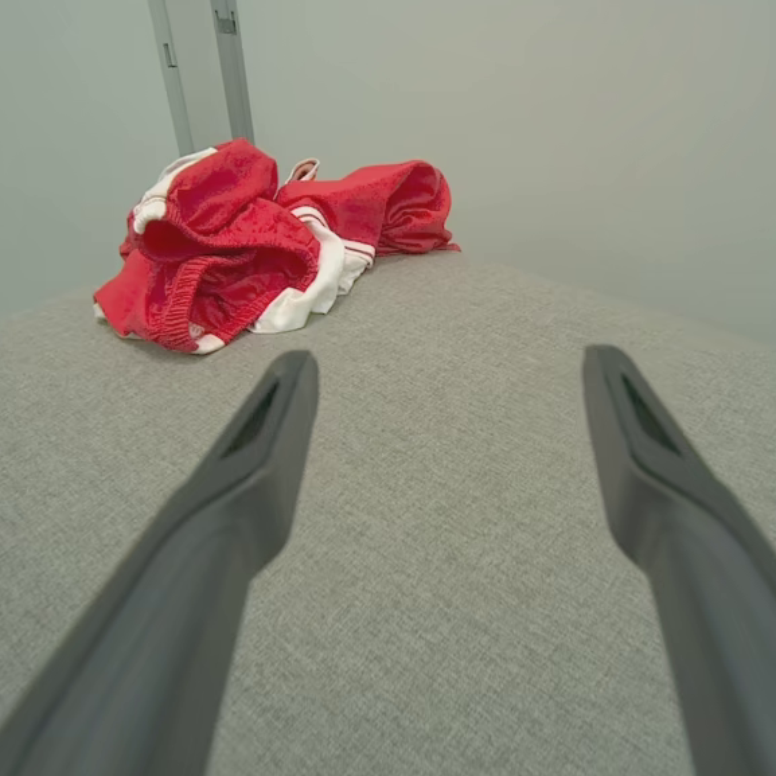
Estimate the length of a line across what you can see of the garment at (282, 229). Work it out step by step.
Actual size ~ 26.0 cm
Edges: (118, 274), (446, 185)
Size in the image = sqrt((446 - 118)**2 + (274 - 185)**2) = 340 px
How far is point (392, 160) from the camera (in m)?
0.95
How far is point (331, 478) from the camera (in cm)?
29.5
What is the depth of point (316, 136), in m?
1.04
